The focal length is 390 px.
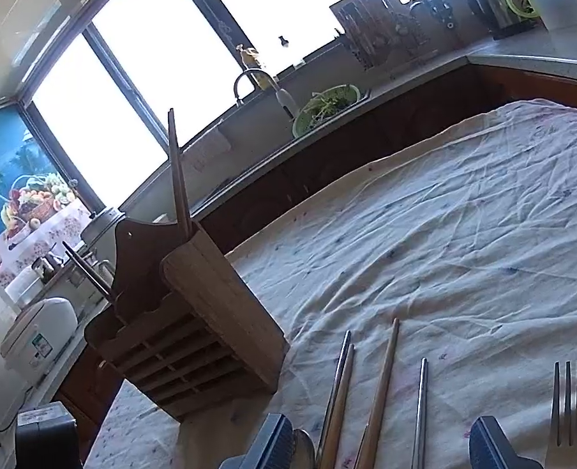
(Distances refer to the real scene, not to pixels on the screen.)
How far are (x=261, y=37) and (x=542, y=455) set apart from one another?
6.828 feet

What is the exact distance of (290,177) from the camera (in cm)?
138.0

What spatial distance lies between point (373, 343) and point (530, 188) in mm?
207

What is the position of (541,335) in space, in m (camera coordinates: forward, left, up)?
(0.179, -0.138, -0.052)

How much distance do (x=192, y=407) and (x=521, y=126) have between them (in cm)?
50.4

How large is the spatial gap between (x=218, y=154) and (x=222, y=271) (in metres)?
1.715

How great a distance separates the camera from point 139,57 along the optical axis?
203.5 cm

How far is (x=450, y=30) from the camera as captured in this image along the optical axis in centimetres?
135.9

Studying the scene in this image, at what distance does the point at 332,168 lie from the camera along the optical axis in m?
1.337

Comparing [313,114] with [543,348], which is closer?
[543,348]

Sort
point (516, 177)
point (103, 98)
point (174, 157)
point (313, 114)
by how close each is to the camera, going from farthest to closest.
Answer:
point (103, 98) → point (313, 114) → point (516, 177) → point (174, 157)

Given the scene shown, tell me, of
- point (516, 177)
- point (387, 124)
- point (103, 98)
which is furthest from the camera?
point (103, 98)

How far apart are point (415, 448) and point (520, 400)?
61mm

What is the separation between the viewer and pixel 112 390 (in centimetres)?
117.0

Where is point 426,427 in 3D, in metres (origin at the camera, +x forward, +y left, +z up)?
(0.184, -0.073, -0.103)

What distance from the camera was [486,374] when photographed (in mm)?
185

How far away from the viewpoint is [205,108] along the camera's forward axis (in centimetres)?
210.4

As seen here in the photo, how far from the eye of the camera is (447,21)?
133.2 cm

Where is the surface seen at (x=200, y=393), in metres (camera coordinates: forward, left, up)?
(0.334, 0.085, -0.140)

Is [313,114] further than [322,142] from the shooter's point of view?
Yes

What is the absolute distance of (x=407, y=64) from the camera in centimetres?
146.9

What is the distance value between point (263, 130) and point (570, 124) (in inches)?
63.04
